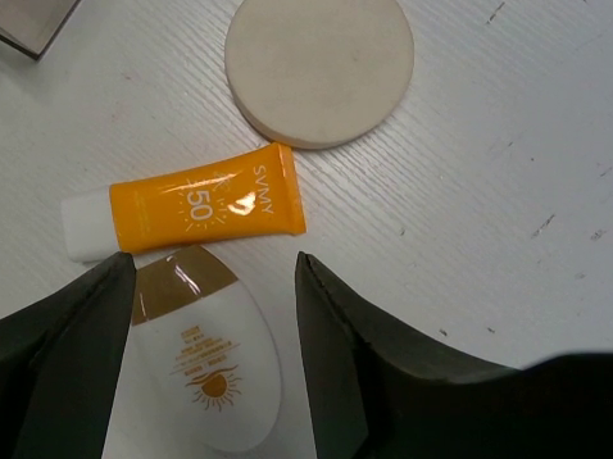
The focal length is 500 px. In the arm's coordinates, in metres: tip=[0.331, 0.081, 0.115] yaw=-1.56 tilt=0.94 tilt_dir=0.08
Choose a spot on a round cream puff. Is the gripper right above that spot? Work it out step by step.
Round cream puff: pixel (318, 54)
Spot straight below the gripper: (243, 253)
Error right in the image ≈ 0.036 m
Error up in the image ≈ 0.094 m
Image right, in the arm's axes = (cos(yaw), sin(yaw)) = (cos(-1.56), sin(-1.56)) = (0.011, -1.000)
Image up, in the arm's axes = (-sin(yaw), cos(yaw)) = (1.000, 0.011)
Move = error right × image right + error up × image up = 0.036 × (0.011, -1.000) + 0.094 × (1.000, 0.011) = (0.094, -0.035) m
New position = tip + move = (0.331, 0.081) + (0.094, -0.035) = (0.425, 0.046) m
Length of the move = √(0.094² + (-0.035)²) = 0.100 m
Lined up (within 0.02 m)? 0.100 ≥ 0.02, so no
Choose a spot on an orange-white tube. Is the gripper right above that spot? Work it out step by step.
Orange-white tube: pixel (196, 208)
Spot straight below the gripper: (243, 253)
Error right in the image ≈ -0.021 m
Error up in the image ≈ 0.021 m
Image right, in the arm's axes = (cos(yaw), sin(yaw)) = (cos(-1.56), sin(-1.56)) = (0.011, -1.000)
Image up, in the arm's axes = (-sin(yaw), cos(yaw)) = (1.000, 0.011)
Move = error right × image right + error up × image up = -0.021 × (0.011, -1.000) + 0.021 × (1.000, 0.011) = (0.021, 0.021) m
New position = tip + move = (0.331, 0.081) + (0.021, 0.021) = (0.352, 0.102) m
Length of the move = √(0.021² + 0.021²) = 0.030 m
Lined up (within 0.02 m)? 0.030 ≥ 0.02, so no
